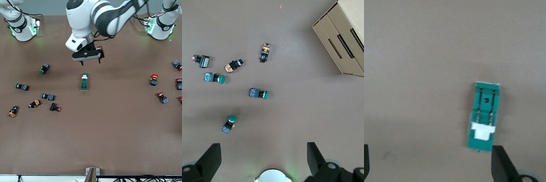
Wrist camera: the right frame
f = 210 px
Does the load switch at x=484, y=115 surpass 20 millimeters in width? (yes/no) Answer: Yes.
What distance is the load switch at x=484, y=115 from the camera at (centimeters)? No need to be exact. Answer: Approximately 36 centimeters.
